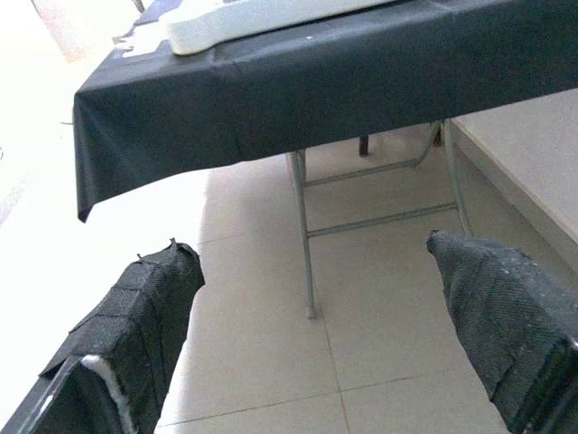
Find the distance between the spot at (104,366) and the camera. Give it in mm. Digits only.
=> 60
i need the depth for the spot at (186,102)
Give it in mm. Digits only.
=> 370
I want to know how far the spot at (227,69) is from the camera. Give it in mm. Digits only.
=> 356
